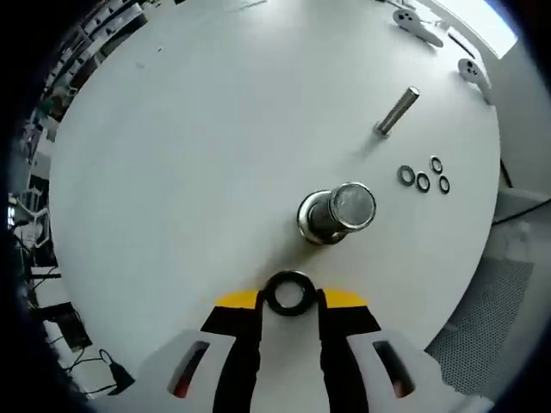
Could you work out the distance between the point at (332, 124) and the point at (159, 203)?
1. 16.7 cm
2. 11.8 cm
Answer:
1
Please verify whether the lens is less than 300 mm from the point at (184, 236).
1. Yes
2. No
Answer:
1
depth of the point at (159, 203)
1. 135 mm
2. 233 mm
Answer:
1
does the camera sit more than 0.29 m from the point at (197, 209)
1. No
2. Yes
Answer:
1
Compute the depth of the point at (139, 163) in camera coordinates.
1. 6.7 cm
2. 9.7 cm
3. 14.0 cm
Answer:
3
